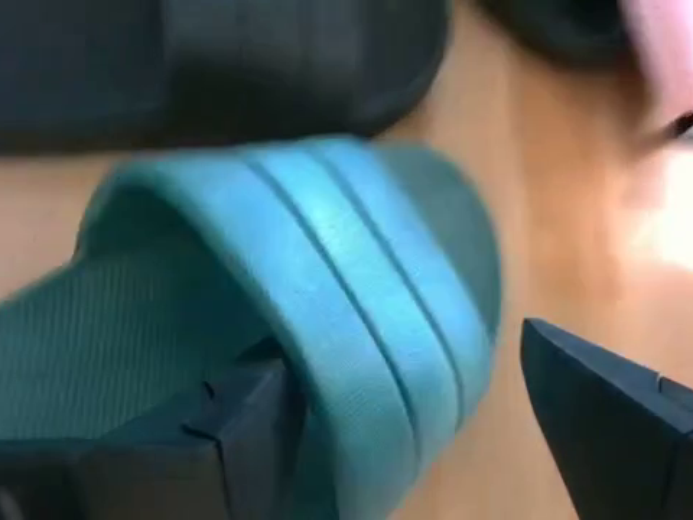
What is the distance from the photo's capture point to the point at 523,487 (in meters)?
0.167

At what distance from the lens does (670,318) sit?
20.0 centimetres

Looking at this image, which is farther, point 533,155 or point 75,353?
point 533,155

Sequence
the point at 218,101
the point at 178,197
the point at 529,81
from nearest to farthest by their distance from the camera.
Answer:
the point at 178,197, the point at 218,101, the point at 529,81

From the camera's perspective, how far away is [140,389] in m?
0.118

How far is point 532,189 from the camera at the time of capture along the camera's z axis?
213mm

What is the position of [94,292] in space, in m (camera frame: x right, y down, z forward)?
(-0.061, 0.008, 0.119)

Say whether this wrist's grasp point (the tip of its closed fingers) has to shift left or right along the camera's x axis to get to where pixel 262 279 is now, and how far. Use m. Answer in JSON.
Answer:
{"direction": "left", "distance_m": 0.035}

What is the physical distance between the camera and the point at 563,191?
21.6 centimetres

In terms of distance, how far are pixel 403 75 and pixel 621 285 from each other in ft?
0.443

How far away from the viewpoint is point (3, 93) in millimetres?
166

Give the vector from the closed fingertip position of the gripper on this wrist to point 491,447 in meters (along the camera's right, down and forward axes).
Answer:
(0.035, 0.051, 0.063)

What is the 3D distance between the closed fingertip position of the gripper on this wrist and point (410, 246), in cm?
2.2

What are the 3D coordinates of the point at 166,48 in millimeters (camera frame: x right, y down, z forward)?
(-58, -68, 156)

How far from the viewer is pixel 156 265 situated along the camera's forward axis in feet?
0.407

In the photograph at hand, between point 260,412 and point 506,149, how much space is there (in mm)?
187

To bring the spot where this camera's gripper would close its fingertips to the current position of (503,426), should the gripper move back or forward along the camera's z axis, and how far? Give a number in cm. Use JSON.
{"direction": "forward", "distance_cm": 6.6}

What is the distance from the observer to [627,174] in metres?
0.225

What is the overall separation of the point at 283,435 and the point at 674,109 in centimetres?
22.8

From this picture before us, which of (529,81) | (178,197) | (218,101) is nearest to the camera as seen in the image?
(178,197)

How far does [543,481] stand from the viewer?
0.169 m

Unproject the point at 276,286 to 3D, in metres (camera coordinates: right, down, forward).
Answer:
(-0.013, 0.005, 0.089)

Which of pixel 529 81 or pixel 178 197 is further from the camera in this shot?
pixel 529 81

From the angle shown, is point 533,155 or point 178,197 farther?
point 533,155

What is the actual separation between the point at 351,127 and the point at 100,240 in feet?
0.381

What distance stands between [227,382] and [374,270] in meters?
0.038
